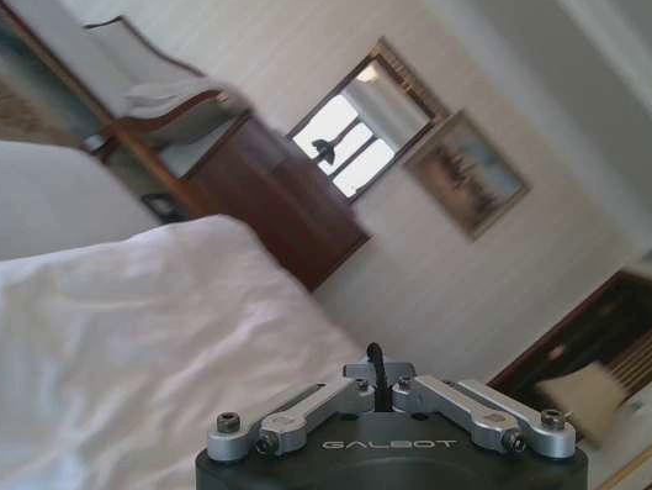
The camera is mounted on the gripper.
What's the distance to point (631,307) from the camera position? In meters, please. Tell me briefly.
About 3.52 meters.
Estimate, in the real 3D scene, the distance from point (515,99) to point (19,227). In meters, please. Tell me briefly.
Close to 3.42 meters.
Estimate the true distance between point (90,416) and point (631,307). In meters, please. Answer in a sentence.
They're about 3.92 meters apart.
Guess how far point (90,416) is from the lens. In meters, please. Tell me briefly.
About 0.57 meters from the camera.
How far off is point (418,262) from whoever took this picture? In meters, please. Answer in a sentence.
That's 3.76 meters.
